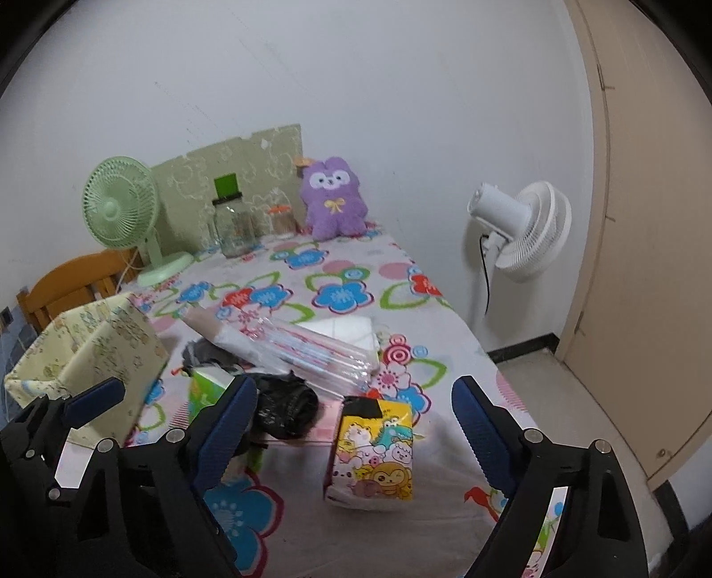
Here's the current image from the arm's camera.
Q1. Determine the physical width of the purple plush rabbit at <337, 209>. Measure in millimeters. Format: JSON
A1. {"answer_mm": 124}

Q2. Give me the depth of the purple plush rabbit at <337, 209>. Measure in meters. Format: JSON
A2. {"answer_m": 0.563}

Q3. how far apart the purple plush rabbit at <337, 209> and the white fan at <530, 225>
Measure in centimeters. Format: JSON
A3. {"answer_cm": 46.5}

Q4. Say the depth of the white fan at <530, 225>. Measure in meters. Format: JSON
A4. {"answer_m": 0.549}

